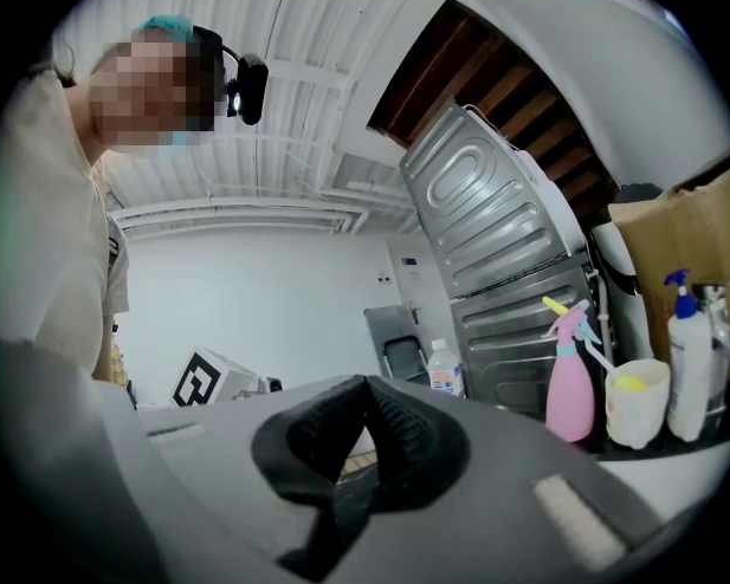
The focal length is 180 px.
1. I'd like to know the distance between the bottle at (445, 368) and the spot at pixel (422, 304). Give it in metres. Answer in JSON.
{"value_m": 2.36}
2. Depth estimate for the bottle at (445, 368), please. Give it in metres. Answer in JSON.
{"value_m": 0.34}
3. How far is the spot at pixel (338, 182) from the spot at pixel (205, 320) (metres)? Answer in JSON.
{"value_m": 2.06}
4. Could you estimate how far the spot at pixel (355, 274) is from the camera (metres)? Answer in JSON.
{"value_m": 2.30}
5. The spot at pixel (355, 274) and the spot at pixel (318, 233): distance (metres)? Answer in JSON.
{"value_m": 0.76}
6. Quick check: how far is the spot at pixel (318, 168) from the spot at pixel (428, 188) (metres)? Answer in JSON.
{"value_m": 1.21}
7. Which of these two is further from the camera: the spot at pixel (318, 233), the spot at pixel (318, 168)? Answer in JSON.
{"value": "spot at pixel (318, 233)"}
